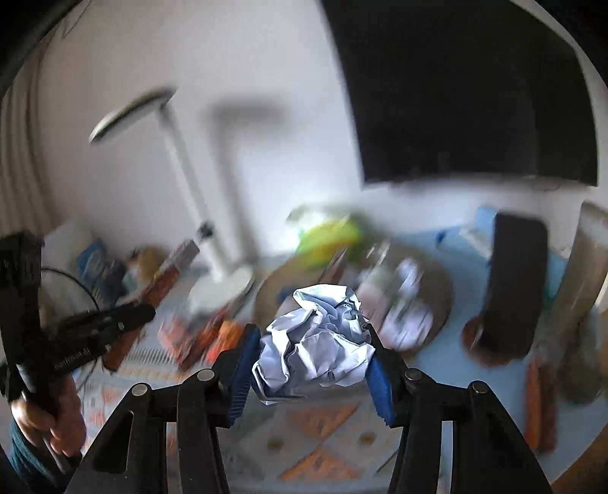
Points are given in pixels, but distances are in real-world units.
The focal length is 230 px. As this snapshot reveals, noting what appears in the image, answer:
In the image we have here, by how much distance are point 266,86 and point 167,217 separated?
0.393m

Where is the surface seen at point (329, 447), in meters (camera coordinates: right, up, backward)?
(0.024, -0.183, -0.185)

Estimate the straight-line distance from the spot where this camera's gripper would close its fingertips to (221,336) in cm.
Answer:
25.7

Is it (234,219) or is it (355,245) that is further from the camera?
(234,219)

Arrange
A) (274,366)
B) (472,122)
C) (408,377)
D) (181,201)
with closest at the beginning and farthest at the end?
1. (408,377)
2. (274,366)
3. (472,122)
4. (181,201)

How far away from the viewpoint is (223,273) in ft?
1.582

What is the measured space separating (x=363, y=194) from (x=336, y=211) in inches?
2.54

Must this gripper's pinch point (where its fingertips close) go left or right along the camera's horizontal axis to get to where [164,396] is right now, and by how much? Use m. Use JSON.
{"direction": "left", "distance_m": 0.051}

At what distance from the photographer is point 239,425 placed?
223mm

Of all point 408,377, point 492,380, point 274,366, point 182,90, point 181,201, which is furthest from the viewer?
point 181,201

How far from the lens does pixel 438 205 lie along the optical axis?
428 mm

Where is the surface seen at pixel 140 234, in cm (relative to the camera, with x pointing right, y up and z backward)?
(-47.1, 9.3, -54.4)

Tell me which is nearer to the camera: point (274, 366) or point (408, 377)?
point (408, 377)

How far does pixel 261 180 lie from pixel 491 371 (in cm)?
50.6

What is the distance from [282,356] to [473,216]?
0.528m

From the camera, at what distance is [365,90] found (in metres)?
0.272

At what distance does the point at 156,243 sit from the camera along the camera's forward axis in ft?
1.832

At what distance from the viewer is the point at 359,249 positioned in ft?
1.298

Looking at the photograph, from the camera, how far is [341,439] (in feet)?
0.626

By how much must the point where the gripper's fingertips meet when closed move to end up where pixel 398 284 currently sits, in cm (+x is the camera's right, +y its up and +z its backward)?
(11.6, 1.4, -15.1)

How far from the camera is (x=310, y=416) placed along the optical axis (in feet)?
0.728

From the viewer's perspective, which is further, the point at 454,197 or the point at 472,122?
the point at 454,197

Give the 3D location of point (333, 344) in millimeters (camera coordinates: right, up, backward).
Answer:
(12, -35, -101)

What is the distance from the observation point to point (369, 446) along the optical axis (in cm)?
17.6

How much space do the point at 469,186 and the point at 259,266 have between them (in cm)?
49.8

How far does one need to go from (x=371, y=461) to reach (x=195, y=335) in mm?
323

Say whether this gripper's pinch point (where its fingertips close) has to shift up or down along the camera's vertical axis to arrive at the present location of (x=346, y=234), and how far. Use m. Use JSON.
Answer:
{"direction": "up", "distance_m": 0.096}
